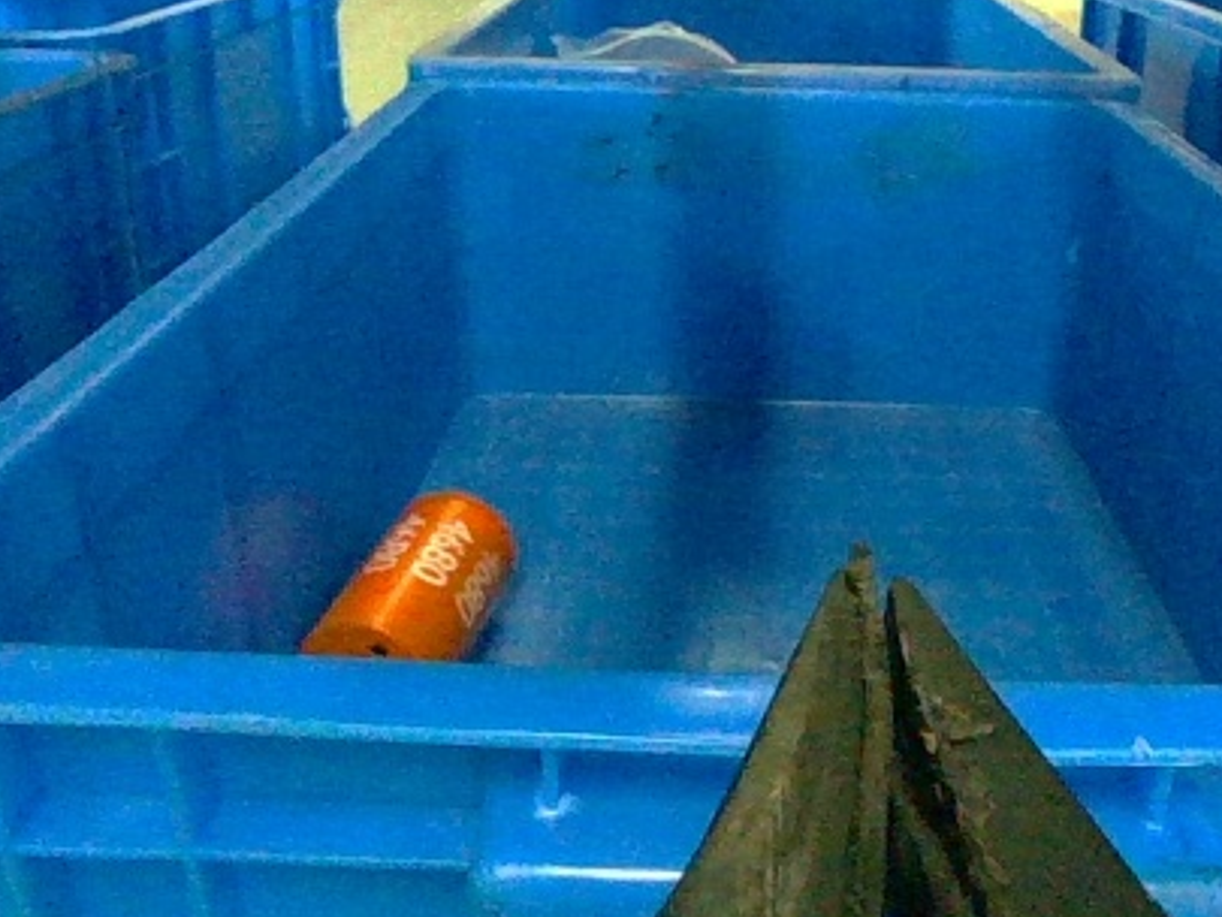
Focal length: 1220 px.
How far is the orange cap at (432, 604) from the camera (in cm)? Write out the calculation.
True size: about 4.5 cm
Edges: (370, 557), (478, 640)
Apparent size = sqrt((478 - 370)^2 + (640 - 557)^2) = 136 px
Depth = focal length * true size / apparent size = 1220 * 4.5 / 136 = 40.4 cm
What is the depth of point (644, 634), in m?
0.436
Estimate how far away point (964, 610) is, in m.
0.458
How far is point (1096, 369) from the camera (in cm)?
53.0
